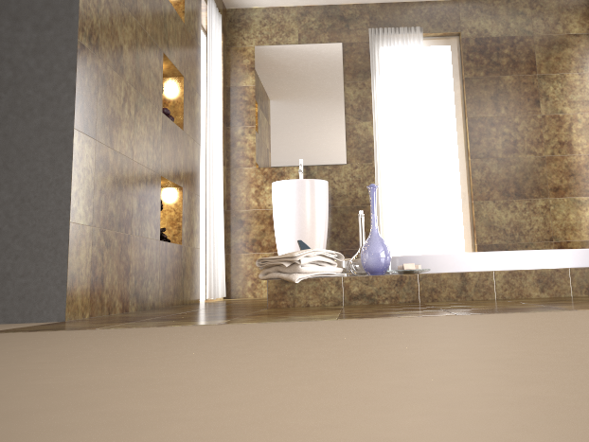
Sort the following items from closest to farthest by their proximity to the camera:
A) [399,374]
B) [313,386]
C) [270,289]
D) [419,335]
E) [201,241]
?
1. [313,386]
2. [399,374]
3. [419,335]
4. [270,289]
5. [201,241]

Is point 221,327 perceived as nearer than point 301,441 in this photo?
No

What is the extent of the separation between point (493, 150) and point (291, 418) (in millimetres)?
6455

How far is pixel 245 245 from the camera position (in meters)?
6.97

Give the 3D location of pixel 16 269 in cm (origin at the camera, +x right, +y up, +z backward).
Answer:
(-102, -17, -317)

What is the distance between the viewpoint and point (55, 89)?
3.21m

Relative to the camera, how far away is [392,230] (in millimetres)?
6831

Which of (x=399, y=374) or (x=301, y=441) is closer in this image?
(x=301, y=441)

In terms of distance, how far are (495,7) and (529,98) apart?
2.87 feet

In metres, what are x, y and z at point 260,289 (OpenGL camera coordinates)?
(-0.27, -0.54, -6.93)

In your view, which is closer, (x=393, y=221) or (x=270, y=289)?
(x=270, y=289)

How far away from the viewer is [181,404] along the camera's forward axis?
797 mm

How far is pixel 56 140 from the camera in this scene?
10.5ft

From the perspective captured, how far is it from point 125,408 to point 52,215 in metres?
2.51

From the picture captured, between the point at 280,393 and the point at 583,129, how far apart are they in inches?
257

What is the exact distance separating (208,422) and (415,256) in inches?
128

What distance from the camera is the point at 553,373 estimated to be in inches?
35.3

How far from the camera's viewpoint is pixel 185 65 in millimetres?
5303

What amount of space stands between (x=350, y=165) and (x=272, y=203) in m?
0.73

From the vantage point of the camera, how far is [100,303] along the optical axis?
3.56 m

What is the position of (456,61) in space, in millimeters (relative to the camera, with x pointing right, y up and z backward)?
(1433, 1400, -7045)

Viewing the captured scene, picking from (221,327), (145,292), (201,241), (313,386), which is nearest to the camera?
(313,386)

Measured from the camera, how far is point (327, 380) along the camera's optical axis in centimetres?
94
